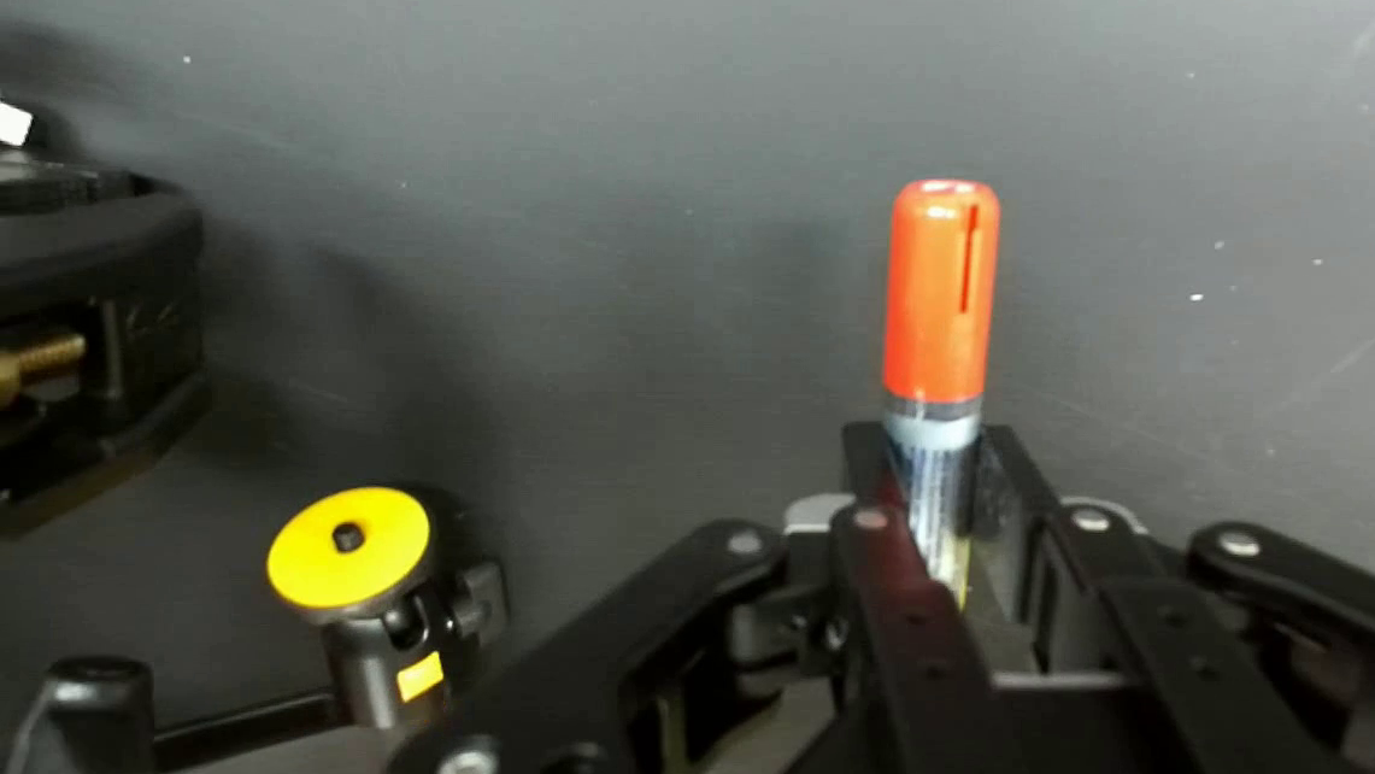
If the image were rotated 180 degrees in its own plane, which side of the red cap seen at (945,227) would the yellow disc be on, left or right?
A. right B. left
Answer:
A
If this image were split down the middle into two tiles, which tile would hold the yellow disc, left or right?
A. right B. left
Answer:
B
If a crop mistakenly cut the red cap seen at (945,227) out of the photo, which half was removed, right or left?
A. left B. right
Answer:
B
